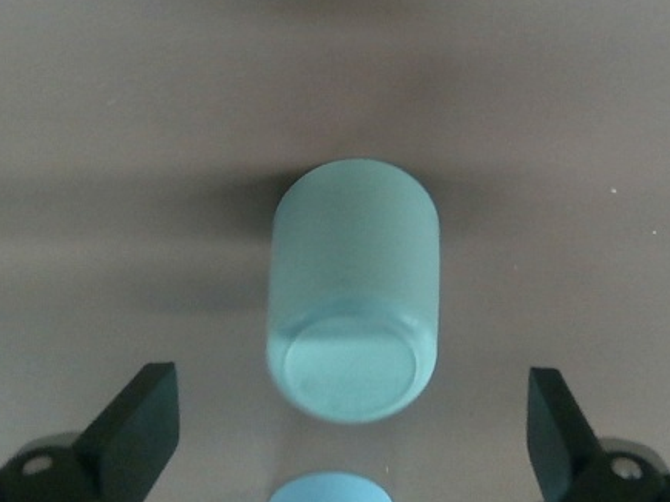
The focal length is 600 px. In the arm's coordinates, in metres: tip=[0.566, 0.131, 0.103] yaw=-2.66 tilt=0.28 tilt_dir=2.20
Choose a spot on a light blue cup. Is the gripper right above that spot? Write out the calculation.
Light blue cup: at (355, 239)
Where the gripper would land: (359, 327)
Offset right in the image ≈ -0.001 m
Offset up in the image ≈ 0.013 m
Image right, in the arm's axes = (cos(yaw), sin(yaw)) = (cos(-2.66), sin(-2.66)) = (-0.886, -0.463)
Image up, in the arm's axes = (-sin(yaw), cos(yaw)) = (0.463, -0.886)
Move = offset right × image right + offset up × image up = -0.001 × (-0.886, -0.463) + 0.013 × (0.463, -0.886) = (0.007, -0.011) m
New position = tip + move = (0.566, 0.131) + (0.007, -0.011) = (0.573, 0.120) m
Distance to move = √(0.007² + (-0.011)²) = 0.013 m
Lined up (within 0.02 m)? 0.013 < 0.02, so yes
